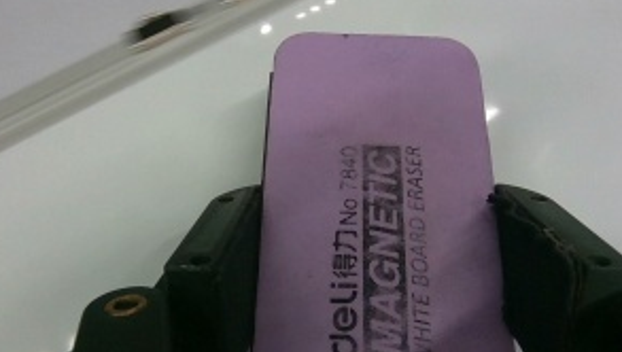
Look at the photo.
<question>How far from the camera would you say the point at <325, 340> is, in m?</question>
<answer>0.077 metres</answer>
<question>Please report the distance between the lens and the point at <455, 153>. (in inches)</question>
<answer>3.6 inches</answer>
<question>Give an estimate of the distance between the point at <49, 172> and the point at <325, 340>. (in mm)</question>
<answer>107 millimetres</answer>
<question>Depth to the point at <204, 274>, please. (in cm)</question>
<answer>6.6 centimetres</answer>
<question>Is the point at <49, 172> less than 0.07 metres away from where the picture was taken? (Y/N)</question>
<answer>N</answer>
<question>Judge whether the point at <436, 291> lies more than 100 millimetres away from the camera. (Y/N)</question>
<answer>N</answer>
